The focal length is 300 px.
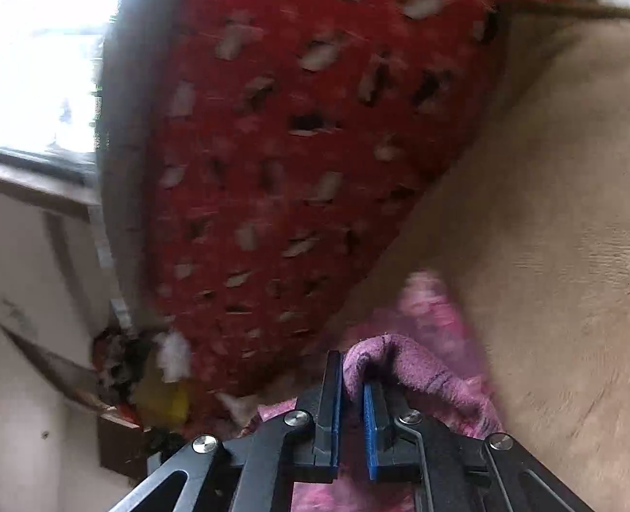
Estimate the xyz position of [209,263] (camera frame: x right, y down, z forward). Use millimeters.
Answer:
(-141, 9, 377)

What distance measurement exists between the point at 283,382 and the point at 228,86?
502 millimetres

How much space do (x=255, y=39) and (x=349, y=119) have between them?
10.9 centimetres

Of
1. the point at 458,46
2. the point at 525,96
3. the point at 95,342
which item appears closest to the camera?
the point at 525,96

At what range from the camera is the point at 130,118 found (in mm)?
224

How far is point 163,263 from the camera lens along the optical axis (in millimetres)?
382

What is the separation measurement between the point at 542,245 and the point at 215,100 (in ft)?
0.88

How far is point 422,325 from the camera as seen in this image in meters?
0.15

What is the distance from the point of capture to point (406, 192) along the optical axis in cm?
28.2

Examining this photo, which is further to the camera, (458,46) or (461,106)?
(461,106)

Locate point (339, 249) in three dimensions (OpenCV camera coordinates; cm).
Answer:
(2.9, -0.8, 34.6)

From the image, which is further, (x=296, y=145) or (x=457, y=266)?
(x=296, y=145)

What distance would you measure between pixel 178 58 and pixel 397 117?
0.663ft

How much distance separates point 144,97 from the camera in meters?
0.22

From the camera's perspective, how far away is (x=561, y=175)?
0.11 m

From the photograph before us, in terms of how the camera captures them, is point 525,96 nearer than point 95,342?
Yes

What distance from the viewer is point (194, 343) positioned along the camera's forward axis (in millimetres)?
536

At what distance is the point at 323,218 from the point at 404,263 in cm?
10.8

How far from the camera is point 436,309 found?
0.15 m

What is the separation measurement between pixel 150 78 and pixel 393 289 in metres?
0.30

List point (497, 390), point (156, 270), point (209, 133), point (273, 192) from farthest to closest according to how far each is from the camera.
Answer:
1. point (156, 270)
2. point (273, 192)
3. point (209, 133)
4. point (497, 390)

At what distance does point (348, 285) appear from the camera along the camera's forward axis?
388mm

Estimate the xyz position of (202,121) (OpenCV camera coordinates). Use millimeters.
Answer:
(-108, -126, 244)
